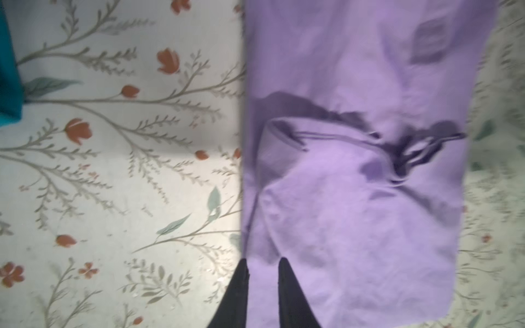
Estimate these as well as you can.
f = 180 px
- lateral and vertical fingertip move to the lavender cloth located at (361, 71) (cm; use signs: + is right and up): [+7, +8]
- the lavender cloth observed depth (cm): 13
